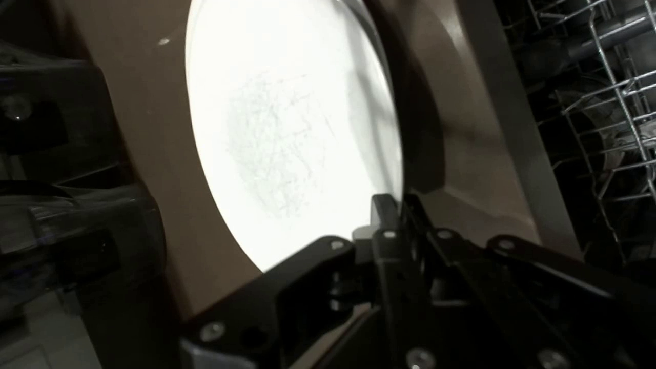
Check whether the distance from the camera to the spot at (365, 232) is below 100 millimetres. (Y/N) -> N
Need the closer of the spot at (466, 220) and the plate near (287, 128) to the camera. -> Of the plate near (287, 128) and the spot at (466, 220), the one nearer the lens is the spot at (466, 220).
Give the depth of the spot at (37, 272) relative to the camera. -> The z-distance from the camera to the spot at (37, 272) is 427 millimetres.
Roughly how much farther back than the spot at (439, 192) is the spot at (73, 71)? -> Behind the spot at (439, 192), at a greater camera distance, sits the spot at (73, 71), by 293 millimetres.
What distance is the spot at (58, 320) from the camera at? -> Relative to the camera, the spot at (58, 320) sits at a depth of 471 millimetres.
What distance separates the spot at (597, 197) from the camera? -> The distance between the lens and the spot at (597, 197) is 410 millimetres.
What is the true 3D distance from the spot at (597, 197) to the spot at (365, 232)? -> As the crow flies, the spot at (597, 197) to the spot at (365, 232) is 388 millimetres.
